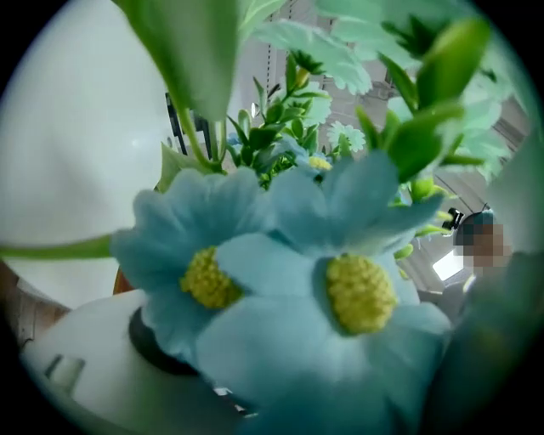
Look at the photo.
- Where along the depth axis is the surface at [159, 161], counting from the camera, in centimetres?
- About 36.1 cm
